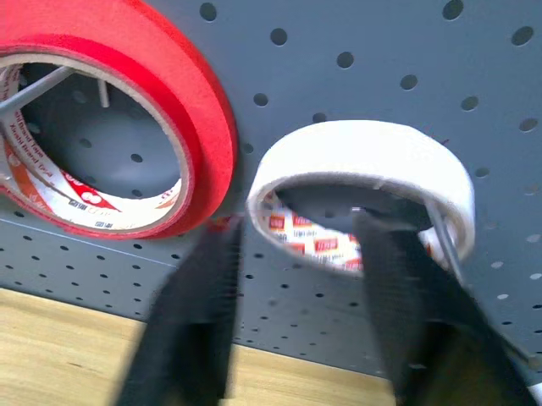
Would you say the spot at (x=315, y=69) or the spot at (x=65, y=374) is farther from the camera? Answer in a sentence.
Out of the spot at (x=315, y=69) and the spot at (x=65, y=374), the one further from the camera is the spot at (x=65, y=374).

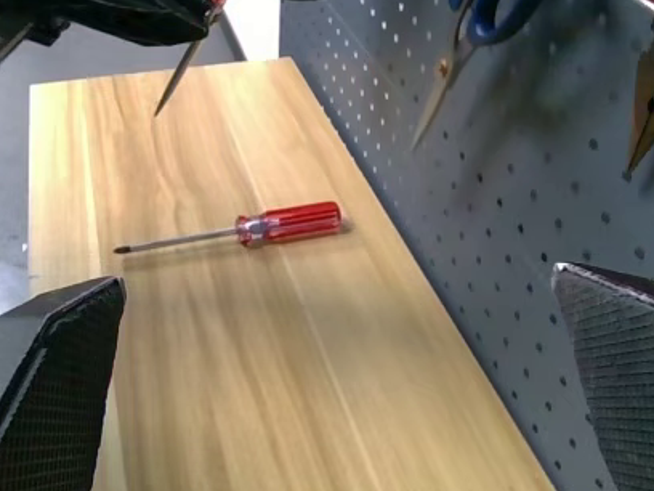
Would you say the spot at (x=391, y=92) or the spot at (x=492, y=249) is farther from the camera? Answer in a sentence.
Out of the spot at (x=391, y=92) and the spot at (x=492, y=249), the one further from the camera is the spot at (x=391, y=92).

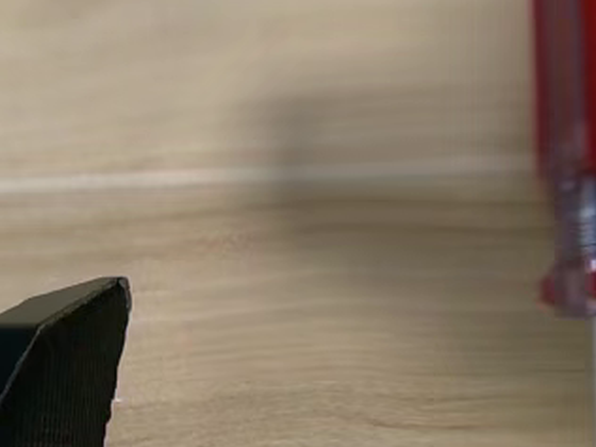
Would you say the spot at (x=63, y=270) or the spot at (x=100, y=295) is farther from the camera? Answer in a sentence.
Out of the spot at (x=63, y=270) and the spot at (x=100, y=295), the one further from the camera is the spot at (x=63, y=270).

